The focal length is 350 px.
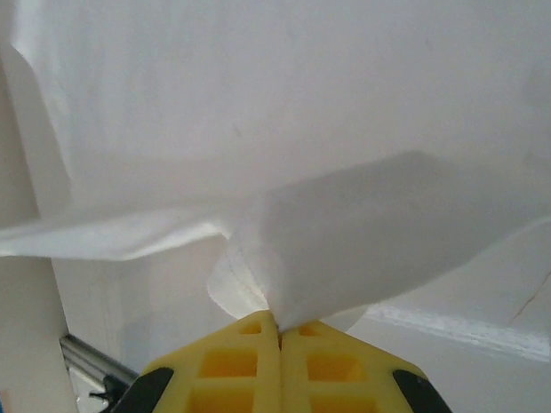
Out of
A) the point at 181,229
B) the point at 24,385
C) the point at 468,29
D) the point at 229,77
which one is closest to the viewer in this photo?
the point at 468,29

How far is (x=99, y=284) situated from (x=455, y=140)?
579 mm

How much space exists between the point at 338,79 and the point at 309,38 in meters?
0.039

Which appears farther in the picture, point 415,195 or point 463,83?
point 415,195

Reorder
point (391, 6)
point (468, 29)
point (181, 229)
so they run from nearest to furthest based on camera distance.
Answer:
1. point (468, 29)
2. point (391, 6)
3. point (181, 229)

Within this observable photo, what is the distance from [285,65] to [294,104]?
1.22 inches

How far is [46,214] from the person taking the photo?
2.195 ft

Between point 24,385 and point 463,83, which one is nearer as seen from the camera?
point 463,83

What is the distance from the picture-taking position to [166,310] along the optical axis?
468mm

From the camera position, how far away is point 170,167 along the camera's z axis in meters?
0.395

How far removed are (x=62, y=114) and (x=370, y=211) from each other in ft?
1.662

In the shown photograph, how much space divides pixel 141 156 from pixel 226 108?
0.158 m

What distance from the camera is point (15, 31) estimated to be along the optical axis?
57.1 cm

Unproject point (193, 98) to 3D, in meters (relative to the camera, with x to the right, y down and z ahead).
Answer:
(-0.082, -0.108, 0.346)

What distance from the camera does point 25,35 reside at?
55.1 centimetres

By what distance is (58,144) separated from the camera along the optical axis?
56.6 centimetres

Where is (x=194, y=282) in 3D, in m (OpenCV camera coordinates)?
(-0.096, 0.090, 0.414)

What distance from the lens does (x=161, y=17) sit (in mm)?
349

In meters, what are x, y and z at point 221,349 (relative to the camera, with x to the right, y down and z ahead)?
(-0.011, 0.030, 0.073)

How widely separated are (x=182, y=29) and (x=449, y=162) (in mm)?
271

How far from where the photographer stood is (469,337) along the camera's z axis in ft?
0.768

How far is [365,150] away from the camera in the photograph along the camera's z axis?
25.0 centimetres

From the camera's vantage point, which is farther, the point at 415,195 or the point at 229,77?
the point at 229,77
